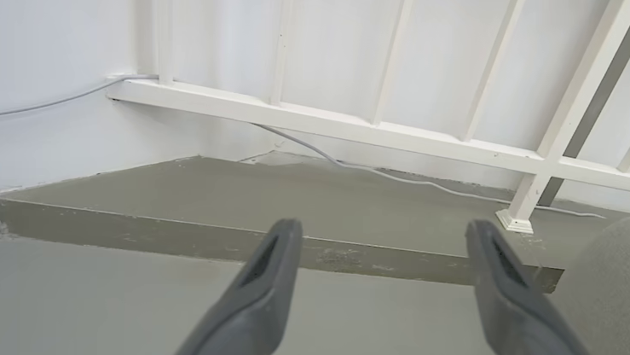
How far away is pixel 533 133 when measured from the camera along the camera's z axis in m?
0.995

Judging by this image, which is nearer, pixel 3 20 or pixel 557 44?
pixel 3 20

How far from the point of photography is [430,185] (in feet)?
3.313

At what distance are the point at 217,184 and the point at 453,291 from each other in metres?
0.512

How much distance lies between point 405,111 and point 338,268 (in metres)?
0.449

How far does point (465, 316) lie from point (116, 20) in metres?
0.772

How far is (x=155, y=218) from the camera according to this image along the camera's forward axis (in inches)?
28.93

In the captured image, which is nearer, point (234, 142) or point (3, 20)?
point (3, 20)

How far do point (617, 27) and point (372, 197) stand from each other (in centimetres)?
56.7

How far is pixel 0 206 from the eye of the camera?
71.4cm

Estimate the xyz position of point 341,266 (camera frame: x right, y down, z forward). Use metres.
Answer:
(0.049, 0.168, 0.781)

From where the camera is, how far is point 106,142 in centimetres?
79.7

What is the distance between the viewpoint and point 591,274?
0.560 metres

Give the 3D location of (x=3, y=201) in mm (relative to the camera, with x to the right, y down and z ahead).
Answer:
(-491, 40, 711)

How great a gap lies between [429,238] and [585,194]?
0.568 metres

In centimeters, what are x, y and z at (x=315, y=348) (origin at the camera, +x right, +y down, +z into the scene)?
(-0.1, 26.5, 63.5)

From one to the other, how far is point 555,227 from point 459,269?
1.103 feet

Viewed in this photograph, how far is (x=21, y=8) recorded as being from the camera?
0.617 m

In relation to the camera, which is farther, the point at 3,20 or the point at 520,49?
the point at 520,49

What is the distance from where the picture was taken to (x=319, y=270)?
2.567 feet

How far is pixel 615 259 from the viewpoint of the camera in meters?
0.528
